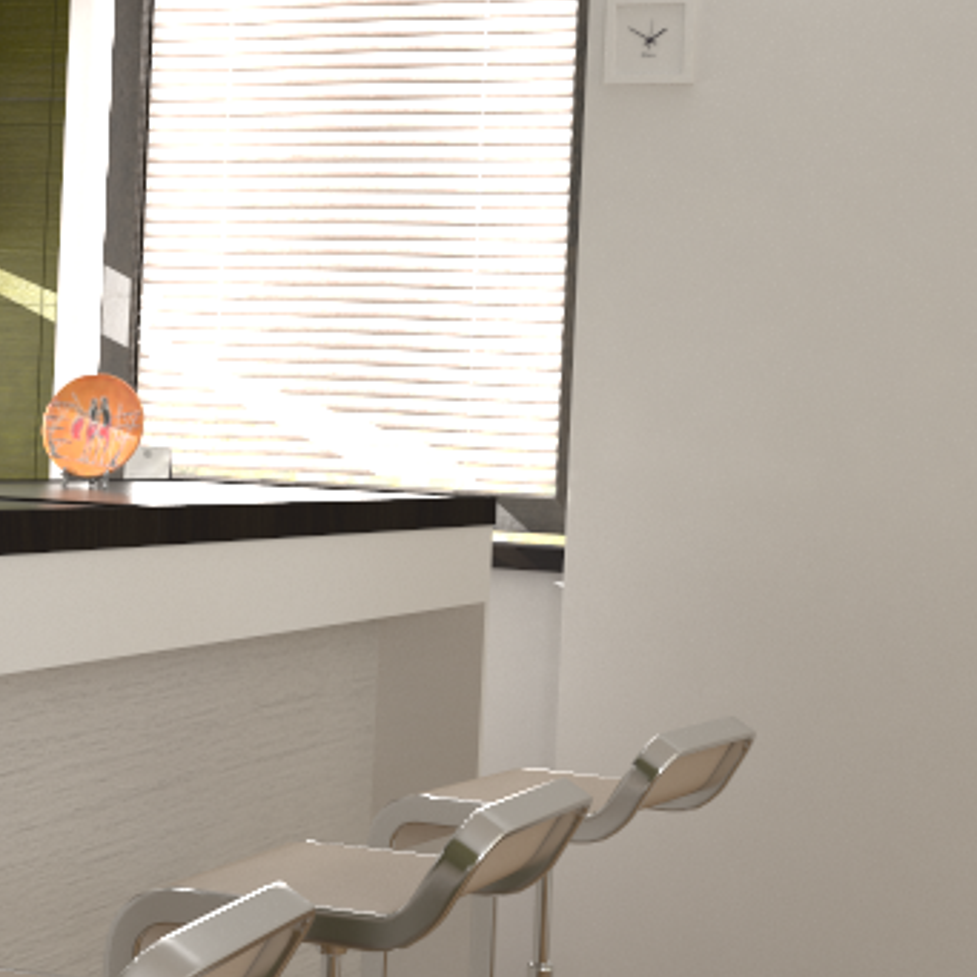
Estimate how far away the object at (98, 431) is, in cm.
430.6
